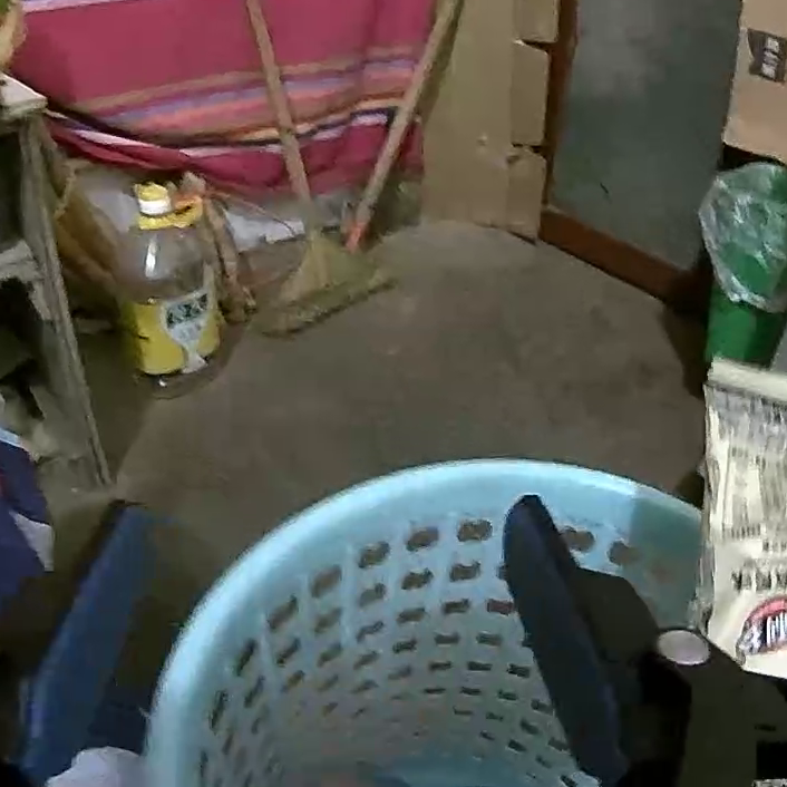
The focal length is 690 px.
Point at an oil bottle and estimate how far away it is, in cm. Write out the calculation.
Location: (168, 282)
Endpoints: (157, 183), (177, 390)
Span in the image = sqrt((177 - 157)**2 + (390 - 183)**2) = 208 px
Physical span ~ 33.6 cm
Distance from the camera = focal length * physical span / span in the image = 690 * 33.6 / 208 = 111.5 cm
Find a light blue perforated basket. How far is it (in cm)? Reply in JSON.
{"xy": [367, 634], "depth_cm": 28.8}
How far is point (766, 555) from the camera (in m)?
0.14
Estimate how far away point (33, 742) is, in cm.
6.1
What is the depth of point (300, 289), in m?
1.34
